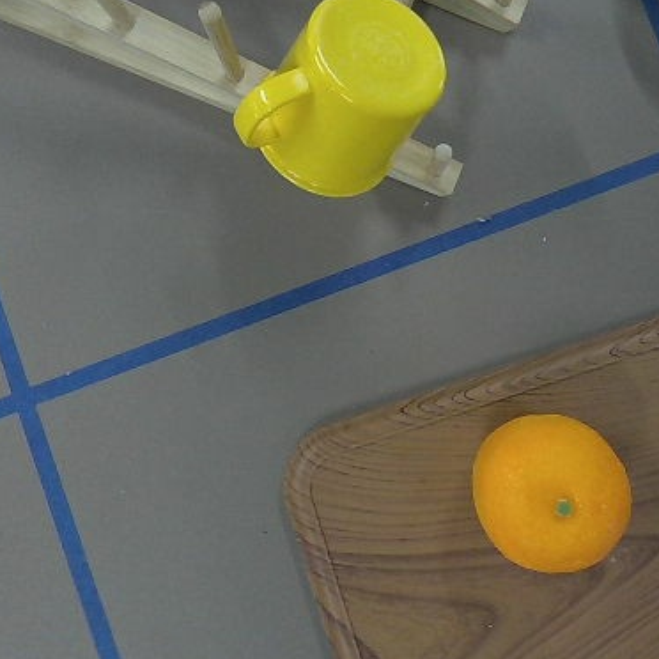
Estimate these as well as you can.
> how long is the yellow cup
9.3 cm
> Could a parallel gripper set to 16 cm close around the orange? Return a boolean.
true
